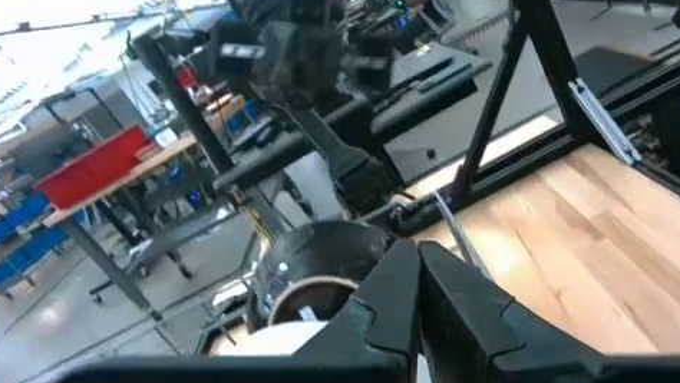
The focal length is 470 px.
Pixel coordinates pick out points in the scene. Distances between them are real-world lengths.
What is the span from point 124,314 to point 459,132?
2.77 metres

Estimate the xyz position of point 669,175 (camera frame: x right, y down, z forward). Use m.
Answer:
(0.409, -0.019, 0.544)

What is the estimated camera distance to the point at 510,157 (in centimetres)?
76.3

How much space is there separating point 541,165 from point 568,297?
0.30 metres

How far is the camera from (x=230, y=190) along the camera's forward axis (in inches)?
51.02

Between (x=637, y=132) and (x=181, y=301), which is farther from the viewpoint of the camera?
(x=181, y=301)

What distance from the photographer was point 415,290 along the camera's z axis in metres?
0.08

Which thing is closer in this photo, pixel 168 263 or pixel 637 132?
pixel 637 132

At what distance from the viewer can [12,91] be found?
347.0 centimetres

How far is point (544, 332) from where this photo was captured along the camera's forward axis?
0.204ft

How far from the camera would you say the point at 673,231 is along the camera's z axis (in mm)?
478

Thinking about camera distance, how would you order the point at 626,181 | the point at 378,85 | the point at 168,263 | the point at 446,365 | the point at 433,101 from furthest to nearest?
1. the point at 168,263
2. the point at 433,101
3. the point at 626,181
4. the point at 378,85
5. the point at 446,365

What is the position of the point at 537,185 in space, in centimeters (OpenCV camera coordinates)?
(30.3, -0.9, 69.1)

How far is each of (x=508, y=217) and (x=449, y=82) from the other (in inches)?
22.41

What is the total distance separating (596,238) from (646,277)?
0.288 feet

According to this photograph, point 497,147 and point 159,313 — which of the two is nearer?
point 497,147

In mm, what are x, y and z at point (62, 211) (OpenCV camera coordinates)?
(-1614, 115, 2830)

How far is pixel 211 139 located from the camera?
4.197 ft

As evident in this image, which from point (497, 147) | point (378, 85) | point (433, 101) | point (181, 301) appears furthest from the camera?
point (181, 301)

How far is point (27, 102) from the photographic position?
11.502ft

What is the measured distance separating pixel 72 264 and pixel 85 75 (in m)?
2.77

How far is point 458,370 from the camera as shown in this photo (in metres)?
0.07

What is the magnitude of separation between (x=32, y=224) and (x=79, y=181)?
2441mm
